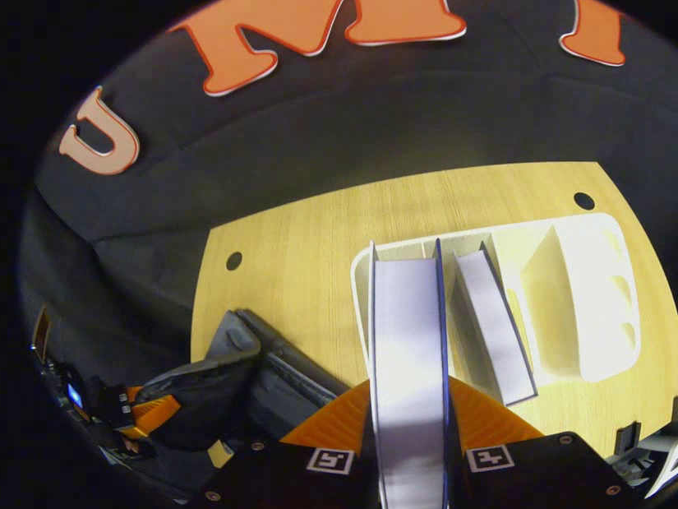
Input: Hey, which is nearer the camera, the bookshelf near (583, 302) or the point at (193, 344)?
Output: bookshelf near (583, 302)
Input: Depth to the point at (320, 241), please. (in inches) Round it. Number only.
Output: 23
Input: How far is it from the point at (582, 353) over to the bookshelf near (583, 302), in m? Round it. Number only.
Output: 0.07
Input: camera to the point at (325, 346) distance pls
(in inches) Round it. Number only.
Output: 18
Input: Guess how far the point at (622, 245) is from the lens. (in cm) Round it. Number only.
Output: 18
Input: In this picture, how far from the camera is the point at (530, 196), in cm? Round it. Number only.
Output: 44
